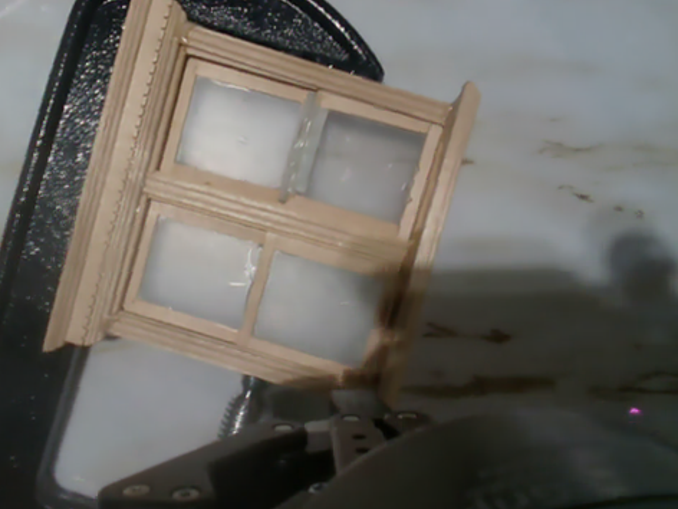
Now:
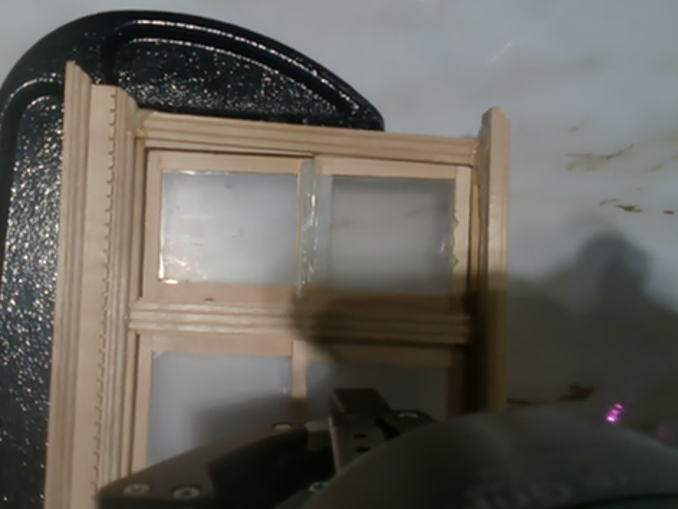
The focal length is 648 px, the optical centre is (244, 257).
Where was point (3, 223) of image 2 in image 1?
[66, 90]
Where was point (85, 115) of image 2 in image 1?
[144, 17]
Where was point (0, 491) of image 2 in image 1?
[26, 292]
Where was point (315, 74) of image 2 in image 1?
[337, 24]
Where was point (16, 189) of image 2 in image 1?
[81, 65]
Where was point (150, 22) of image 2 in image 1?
out of view
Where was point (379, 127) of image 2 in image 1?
[378, 78]
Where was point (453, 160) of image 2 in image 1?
[428, 117]
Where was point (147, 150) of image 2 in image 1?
[187, 56]
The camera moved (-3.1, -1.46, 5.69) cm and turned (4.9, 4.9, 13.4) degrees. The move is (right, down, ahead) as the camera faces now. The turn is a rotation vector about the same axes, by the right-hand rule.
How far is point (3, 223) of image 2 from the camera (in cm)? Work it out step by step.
Match in image 1: (66, 90)
Lens distortion: small
Corrected for the turn = (66, 90) rotated by (-4.9, -4.9, -13.4) degrees = (-20, 196)
Parallax in y = 196 - 223 = -27 px
Pixels from centre = 196 - 257 = -61 px
Depth = (focal length * move down - pixels from centre * move ahead) / parallax = (648 * (-1.46) - (-61) * 5.69) / (-27) = (-946.08 - (-347.09)) / (-27) = -598.99 / (-27) = 22.2 cm
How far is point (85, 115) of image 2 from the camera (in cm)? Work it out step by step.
Match in image 1: (144, 17)
Lens distortion: small
Corrected for the turn = (144, 17) rotated by (-4.9, -4.9, -13.4) degrees = (44, 109)
Parallax in x = 44 - 85 = -41 px
Pixels from centre = 44 - 244 = -200 px
Depth = (focal length * move right - pixels from centre * move ahead) / parallax = (648 * (-3.1) - (-200) * 5.69) / (-41) = (-2008.8 - (-1138)) / (-41) = -870.8 / (-41) = 21.2 cm
